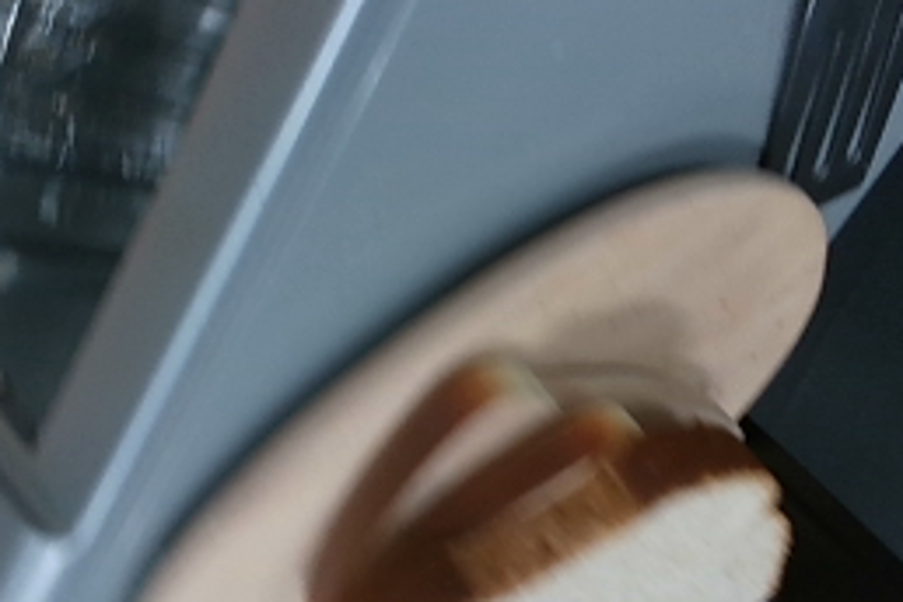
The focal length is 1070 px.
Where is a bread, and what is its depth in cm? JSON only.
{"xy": [586, 558], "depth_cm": 20.7}
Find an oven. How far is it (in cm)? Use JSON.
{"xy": [29, 225], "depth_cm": 32.6}
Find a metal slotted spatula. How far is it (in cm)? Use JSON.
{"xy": [862, 12], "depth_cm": 24.4}
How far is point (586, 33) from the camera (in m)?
0.21
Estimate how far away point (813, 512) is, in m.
0.29
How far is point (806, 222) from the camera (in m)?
0.26
